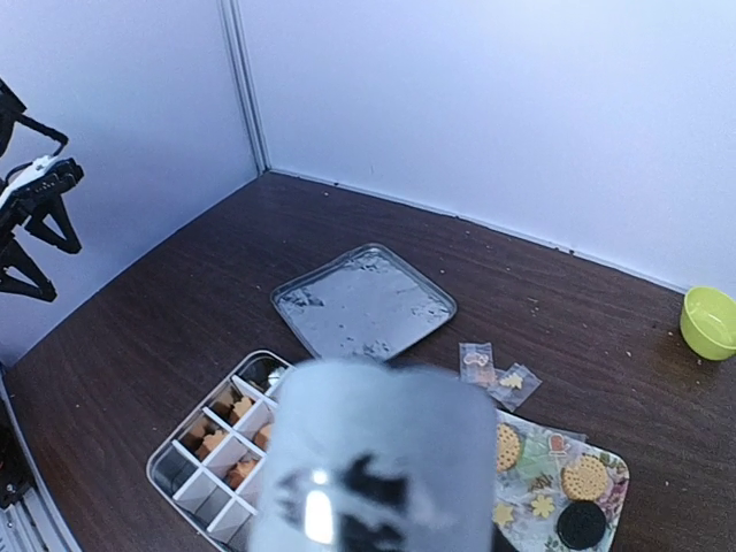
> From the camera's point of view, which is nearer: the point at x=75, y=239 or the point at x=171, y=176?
The point at x=75, y=239 is nearer the lens.
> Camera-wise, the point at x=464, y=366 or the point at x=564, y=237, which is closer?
It looks like the point at x=464, y=366 is nearer.
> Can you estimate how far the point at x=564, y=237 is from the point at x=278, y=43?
approx 63.4 centimeters
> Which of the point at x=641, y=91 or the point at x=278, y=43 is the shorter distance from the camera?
The point at x=641, y=91, by the look of it.
